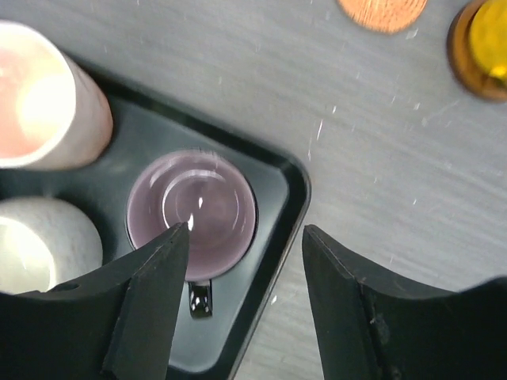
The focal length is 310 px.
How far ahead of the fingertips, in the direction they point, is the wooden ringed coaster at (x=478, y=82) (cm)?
Around 19.8 cm forward.
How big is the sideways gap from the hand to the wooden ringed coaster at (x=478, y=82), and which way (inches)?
9.0 in to the right to line up with the wooden ringed coaster at (x=478, y=82).
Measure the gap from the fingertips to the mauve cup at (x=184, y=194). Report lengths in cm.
I'd put it at 9.2 cm.
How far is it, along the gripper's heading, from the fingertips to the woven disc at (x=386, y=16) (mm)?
Approximately 243 mm.
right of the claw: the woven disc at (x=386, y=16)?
Yes
